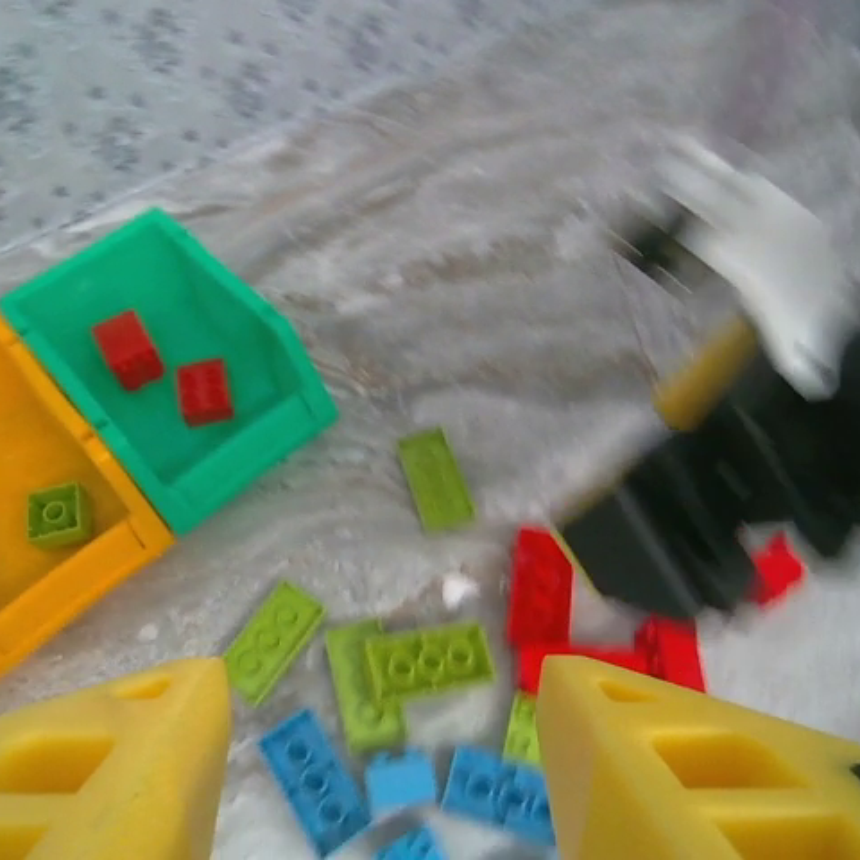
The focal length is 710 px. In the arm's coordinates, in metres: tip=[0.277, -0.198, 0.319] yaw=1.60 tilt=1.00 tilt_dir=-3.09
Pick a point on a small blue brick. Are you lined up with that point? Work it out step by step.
Small blue brick: at (396, 783)
Spot straight below the gripper: (408, 816)
Error right in the picture ~ -0.005 m
Error up in the picture ~ 0.012 m
Picture right, in the arm's axes = (cos(yaw), sin(yaw)) = (cos(1.60), sin(1.60)) = (-0.029, 1.000)
Picture up, in the arm's axes = (-sin(yaw), cos(yaw)) = (-1.000, -0.029)
Move = error right * picture right + error up * picture up = -0.005 * (-0.029, 1.000) + 0.012 * (-1.000, -0.029) = (-0.012, -0.005) m
Goal = tip + move = (0.277, -0.198) + (-0.012, -0.005) = (0.265, -0.203) m
Distance to move = sqrt((-0.012)**2 + (-0.005)**2) = 0.013 m
Lined up (within 0.02 m)? 0.013 < 0.02, so yes
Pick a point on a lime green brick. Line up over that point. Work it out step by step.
Lime green brick: at (269, 644)
Spot straight below the gripper: (408, 816)
Error right in the picture ~ -0.075 m
Error up in the picture ~ 0.084 m
Picture right, in the arm's axes = (cos(yaw), sin(yaw)) = (cos(1.60), sin(1.60)) = (-0.029, 1.000)
Picture up, in the arm's axes = (-sin(yaw), cos(yaw)) = (-1.000, -0.029)
Move = error right * picture right + error up * picture up = -0.075 * (-0.029, 1.000) + 0.084 * (-1.000, -0.029) = (-0.082, -0.077) m
Goal = tip + move = (0.277, -0.198) + (-0.082, -0.077) = (0.195, -0.275) m
Distance to move = sqrt((-0.082)**2 + (-0.077)**2) = 0.112 m
Lined up already (within 0.02 m)? 0.112 >= 0.02, so no
